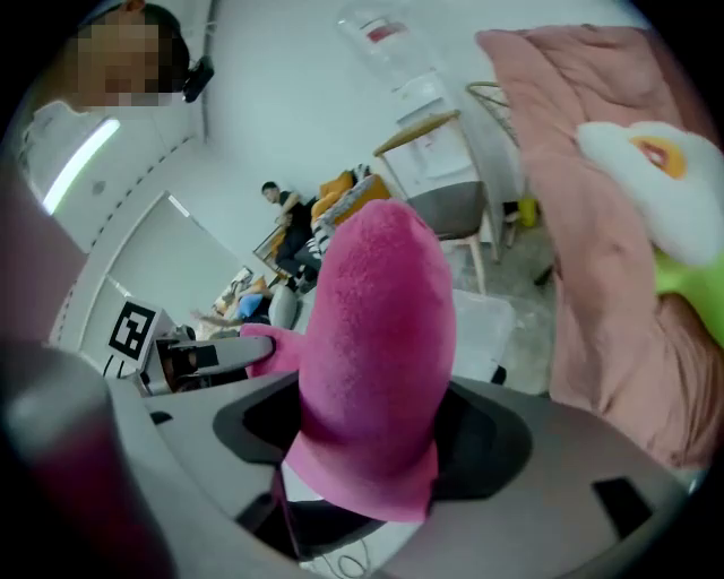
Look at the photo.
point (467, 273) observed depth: 78.5 centimeters
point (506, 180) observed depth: 68.1 centimeters
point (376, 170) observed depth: 110.1 centimeters
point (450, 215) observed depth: 45.2 centimeters
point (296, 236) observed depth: 147.2 centimeters
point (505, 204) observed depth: 79.0 centimeters
